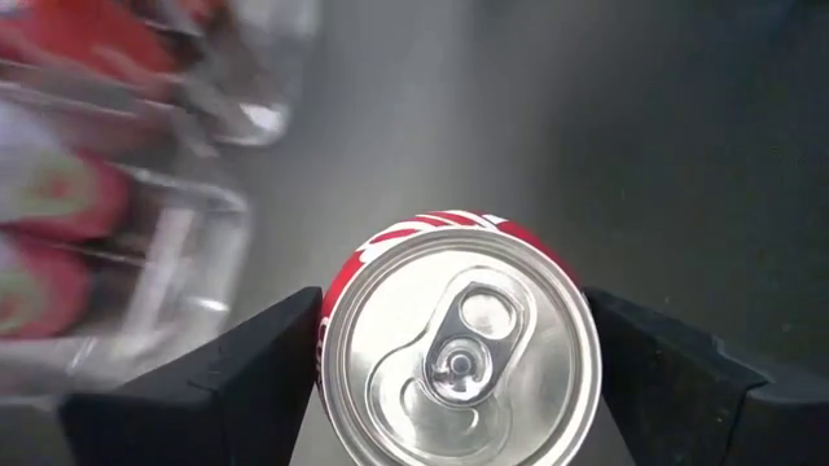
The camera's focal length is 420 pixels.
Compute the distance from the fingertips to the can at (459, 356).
29 mm.
